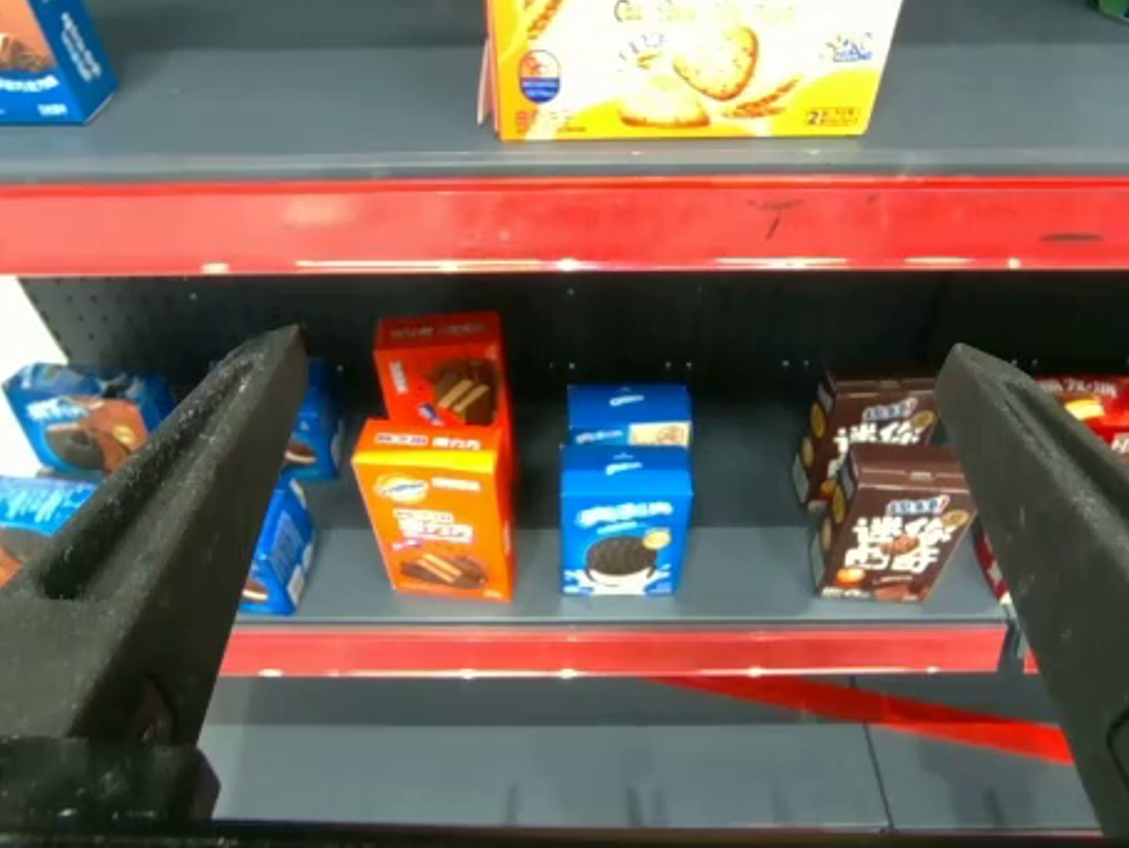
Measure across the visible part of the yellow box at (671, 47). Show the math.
True size ~ 16.6 cm
Edge pixels: (491, 47), (889, 47)
Size in pixels = 889 - 491 = 398 px
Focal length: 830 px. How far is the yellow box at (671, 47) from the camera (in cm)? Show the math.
Distance = focal length * true size / size in pixels = 830 * 16.6 / 398 = 34.6 cm
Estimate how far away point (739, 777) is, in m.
0.96
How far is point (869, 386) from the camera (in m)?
0.64
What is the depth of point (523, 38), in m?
0.34
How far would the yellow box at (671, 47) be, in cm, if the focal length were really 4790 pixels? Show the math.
Distance = focal length * true size / size in pixels = 4790 * 16.6 / 398 = 199.8 cm
